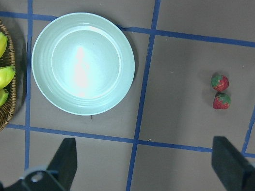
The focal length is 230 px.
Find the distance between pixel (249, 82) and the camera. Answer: 458 mm
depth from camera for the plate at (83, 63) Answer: 445 mm
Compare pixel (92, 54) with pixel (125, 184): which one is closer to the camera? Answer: pixel (92, 54)
